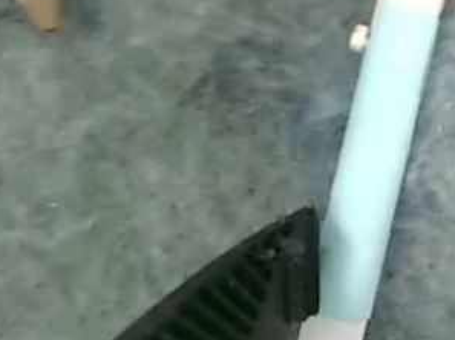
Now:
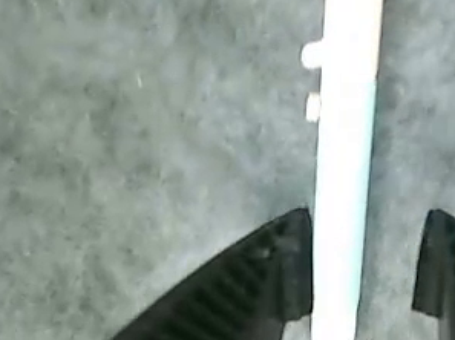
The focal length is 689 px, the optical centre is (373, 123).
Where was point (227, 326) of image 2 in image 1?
on the gripper
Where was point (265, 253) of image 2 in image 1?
on the gripper
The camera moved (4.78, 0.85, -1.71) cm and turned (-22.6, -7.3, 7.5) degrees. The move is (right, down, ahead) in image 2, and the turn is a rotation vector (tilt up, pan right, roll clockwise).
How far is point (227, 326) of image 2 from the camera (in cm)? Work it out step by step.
In image 1: it moves with the camera, so can't triangulate
Depth ≈ 9.9 cm
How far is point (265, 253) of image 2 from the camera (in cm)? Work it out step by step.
In image 1: it moves with the camera, so can't triangulate
Depth ≈ 11.7 cm
